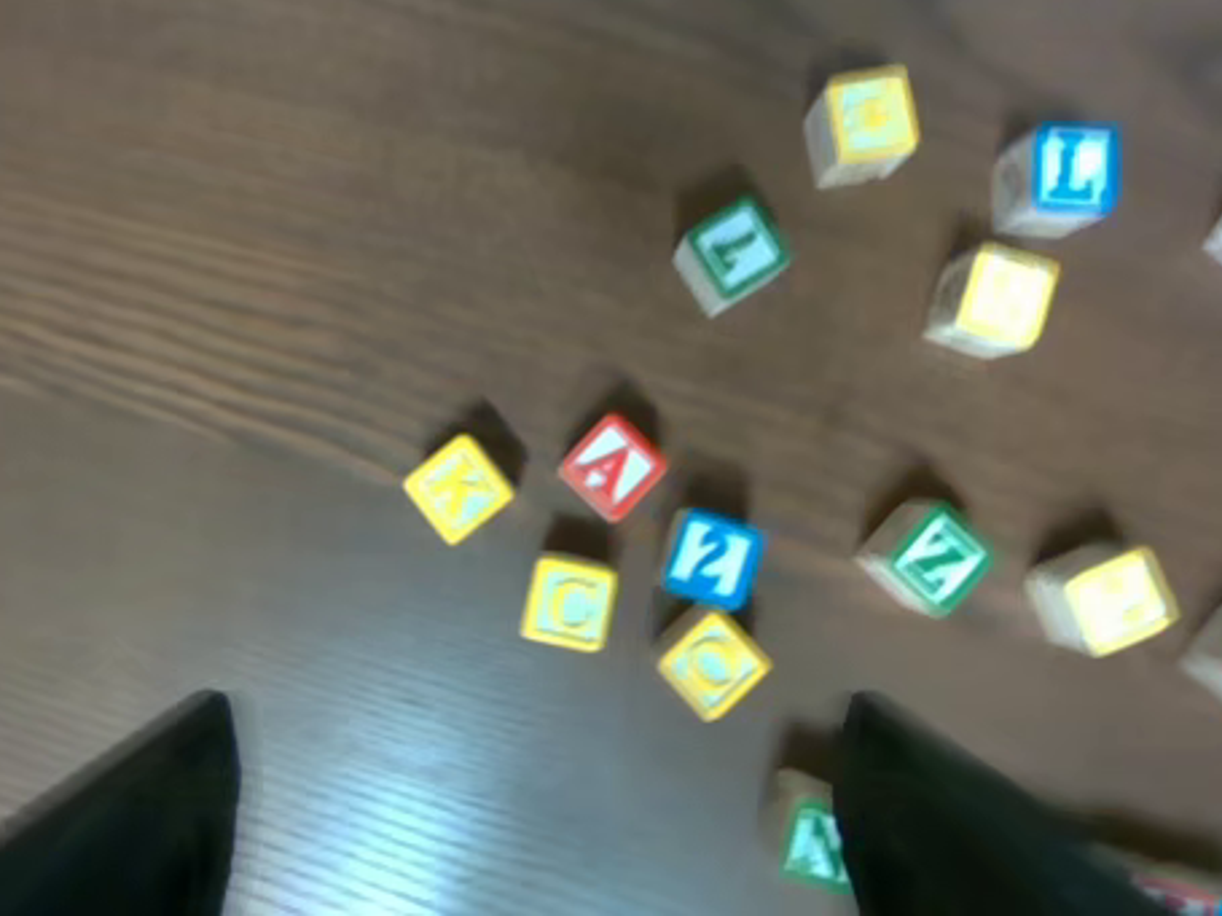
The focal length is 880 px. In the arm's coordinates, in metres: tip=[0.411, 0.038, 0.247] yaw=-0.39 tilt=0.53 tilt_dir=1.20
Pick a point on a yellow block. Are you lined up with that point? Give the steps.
Yellow block: at (570, 597)
Going straight down, the gripper lands at: (529, 563)
Error right in the image ≈ 0.015 m
Error up in the image ≈ -0.010 m
Image right, in the arm's axes = (cos(yaw), sin(yaw)) = (cos(-0.39), sin(-0.39)) = (0.925, -0.380)
Image up, in the arm's axes = (-sin(yaw), cos(yaw)) = (0.380, 0.925)
Move = error right × image right + error up × image up = 0.015 × (0.925, -0.380) + (-0.010) × (0.380, 0.925) = (0.010, -0.015) m
Goal = tip + move = (0.411, 0.038) + (0.010, -0.015) = (0.421, 0.023) m
Length of the move = √(0.010² + (-0.015)²) = 0.018 m
Lined up (within 0.02 m)? 0.018 < 0.02, so yes
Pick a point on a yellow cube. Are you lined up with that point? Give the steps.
Yellow cube: at (457, 487)
Going straight down, the gripper lands at: (529, 563)
Error right in the image ≈ -0.027 m
Error up in the image ≈ 0.029 m
Image right, in the arm's axes = (cos(yaw), sin(yaw)) = (cos(-0.39), sin(-0.39)) = (0.925, -0.380)
Image up, in the arm's axes = (-sin(yaw), cos(yaw)) = (0.380, 0.925)
Move = error right × image right + error up × image up = -0.027 × (0.925, -0.380) + 0.029 × (0.380, 0.925) = (-0.014, 0.037) m
Goal = tip + move = (0.411, 0.038) + (-0.014, 0.037) = (0.397, 0.075) m
Length of the move = √((-0.014)² + 0.037²) = 0.040 m
Lined up (within 0.02 m)? 0.040 ≥ 0.02, so no
